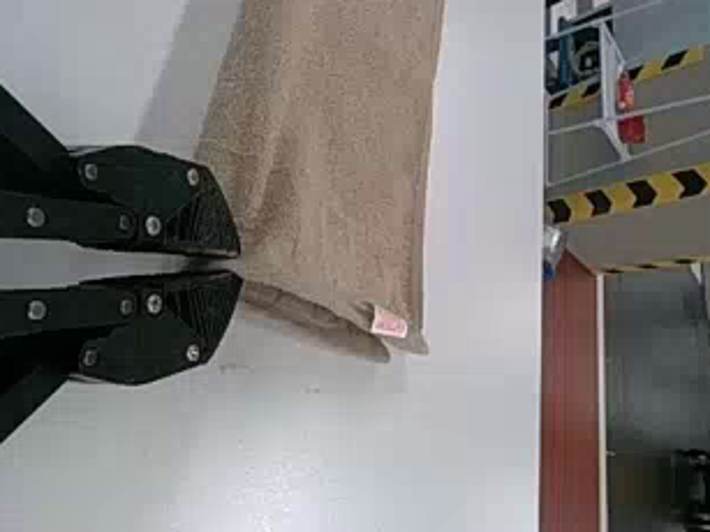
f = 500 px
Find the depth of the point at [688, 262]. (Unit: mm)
2496
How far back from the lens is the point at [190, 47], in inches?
9.9
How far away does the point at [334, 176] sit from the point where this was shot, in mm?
297
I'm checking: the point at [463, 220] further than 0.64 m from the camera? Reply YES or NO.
NO
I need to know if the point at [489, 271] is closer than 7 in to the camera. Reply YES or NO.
NO
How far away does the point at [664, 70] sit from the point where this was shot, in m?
2.153
